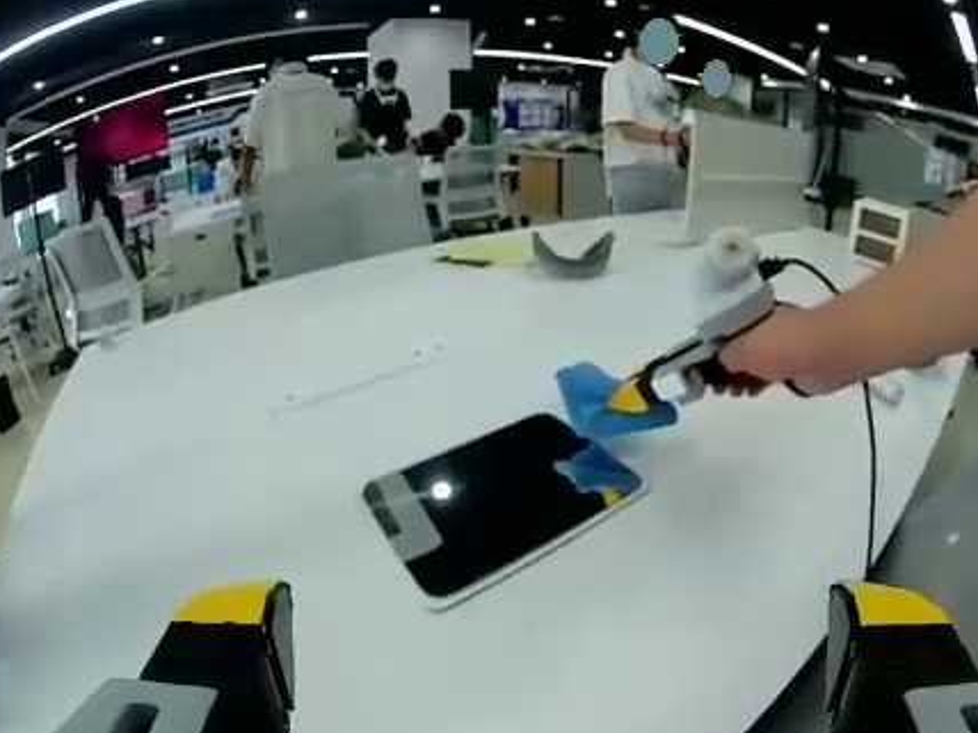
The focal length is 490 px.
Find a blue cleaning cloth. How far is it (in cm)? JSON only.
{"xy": [583, 387], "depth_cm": 48.1}
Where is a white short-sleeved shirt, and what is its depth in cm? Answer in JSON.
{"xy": [640, 97], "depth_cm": 158.6}
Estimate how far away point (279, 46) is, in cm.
439.1
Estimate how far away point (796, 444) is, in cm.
50.8
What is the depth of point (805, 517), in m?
0.409
